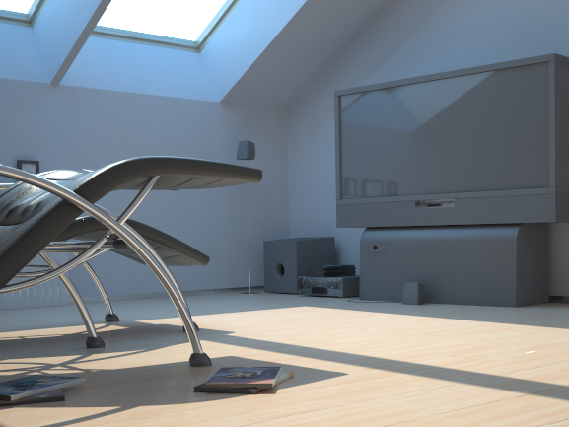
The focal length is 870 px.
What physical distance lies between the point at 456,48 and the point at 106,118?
2.50m

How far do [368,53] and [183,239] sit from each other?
198 cm

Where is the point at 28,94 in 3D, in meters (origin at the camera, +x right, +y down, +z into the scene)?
(-1.70, -0.79, 6.00)

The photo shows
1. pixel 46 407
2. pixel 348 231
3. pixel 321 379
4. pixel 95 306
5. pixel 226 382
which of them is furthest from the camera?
pixel 348 231

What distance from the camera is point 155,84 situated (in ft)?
21.9

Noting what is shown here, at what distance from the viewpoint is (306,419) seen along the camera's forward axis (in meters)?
2.04

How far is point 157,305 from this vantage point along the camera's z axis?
582cm

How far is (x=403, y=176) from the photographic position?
5.71 meters

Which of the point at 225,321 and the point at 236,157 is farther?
the point at 236,157

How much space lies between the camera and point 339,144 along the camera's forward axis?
6.11 m

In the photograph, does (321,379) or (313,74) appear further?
(313,74)

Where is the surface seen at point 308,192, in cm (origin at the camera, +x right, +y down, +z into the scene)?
(20, -17, 720)

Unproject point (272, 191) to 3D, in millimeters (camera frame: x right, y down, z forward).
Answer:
(-96, -177, 7286)

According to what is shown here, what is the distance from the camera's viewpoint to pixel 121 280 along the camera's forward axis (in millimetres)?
6379

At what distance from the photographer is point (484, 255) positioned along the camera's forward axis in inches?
205

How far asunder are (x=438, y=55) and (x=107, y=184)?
3.82m

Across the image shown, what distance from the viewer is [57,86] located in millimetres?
6138

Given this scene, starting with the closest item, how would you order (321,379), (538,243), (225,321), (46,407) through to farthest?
(46,407), (321,379), (225,321), (538,243)

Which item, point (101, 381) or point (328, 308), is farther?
point (328, 308)

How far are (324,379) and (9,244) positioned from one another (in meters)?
1.03

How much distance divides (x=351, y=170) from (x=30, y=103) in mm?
2198

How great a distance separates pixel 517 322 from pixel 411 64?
2.70 meters

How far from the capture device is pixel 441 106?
5.50 metres
